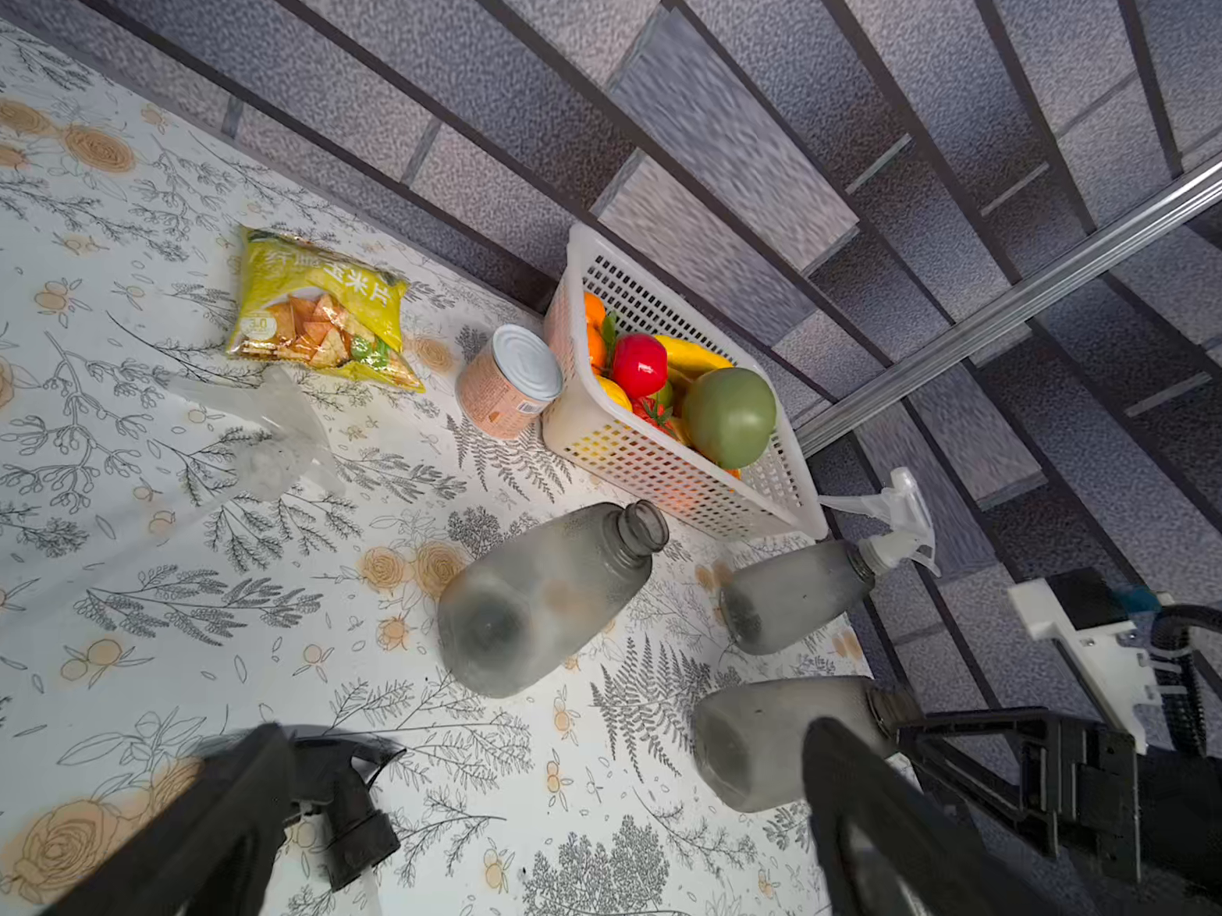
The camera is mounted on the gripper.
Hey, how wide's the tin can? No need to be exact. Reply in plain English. Approximately 9cm.
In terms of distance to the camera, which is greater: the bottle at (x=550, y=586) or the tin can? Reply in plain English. That's the tin can.
